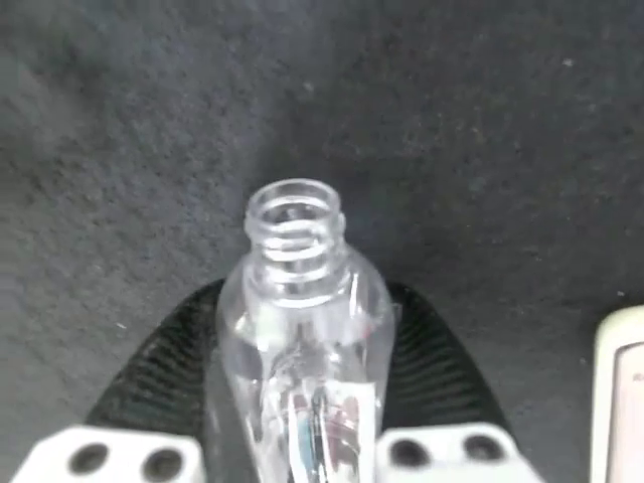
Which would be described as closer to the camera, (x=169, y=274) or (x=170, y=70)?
(x=170, y=70)

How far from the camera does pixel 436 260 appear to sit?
0.12 meters

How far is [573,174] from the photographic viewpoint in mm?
101

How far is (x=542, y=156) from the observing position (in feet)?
0.33

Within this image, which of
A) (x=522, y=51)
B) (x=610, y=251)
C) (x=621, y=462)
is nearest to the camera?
(x=522, y=51)

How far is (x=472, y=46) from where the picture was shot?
0.09m

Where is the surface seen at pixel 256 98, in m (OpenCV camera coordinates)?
(-0.013, -0.030, 0.100)

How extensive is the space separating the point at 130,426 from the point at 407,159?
0.08 meters

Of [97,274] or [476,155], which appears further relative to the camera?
[97,274]

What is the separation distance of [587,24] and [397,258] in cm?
6.4

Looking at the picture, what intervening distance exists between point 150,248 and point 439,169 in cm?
8.2

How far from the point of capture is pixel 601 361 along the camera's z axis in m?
0.13

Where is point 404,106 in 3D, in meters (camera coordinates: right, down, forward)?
(0.019, -0.028, 0.097)

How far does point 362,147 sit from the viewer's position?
0.10 metres

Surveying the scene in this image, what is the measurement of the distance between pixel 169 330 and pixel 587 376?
12.3cm

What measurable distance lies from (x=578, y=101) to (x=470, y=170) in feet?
0.08

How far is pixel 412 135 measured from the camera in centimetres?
10.0

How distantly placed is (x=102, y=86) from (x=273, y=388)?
83 millimetres

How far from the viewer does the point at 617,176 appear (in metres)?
0.10

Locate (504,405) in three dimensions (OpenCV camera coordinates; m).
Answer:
(0.063, 0.056, 0.152)

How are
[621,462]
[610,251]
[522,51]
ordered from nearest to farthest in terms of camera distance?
1. [522,51]
2. [610,251]
3. [621,462]

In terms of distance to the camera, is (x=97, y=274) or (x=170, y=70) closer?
(x=170, y=70)

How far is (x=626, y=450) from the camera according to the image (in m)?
0.15
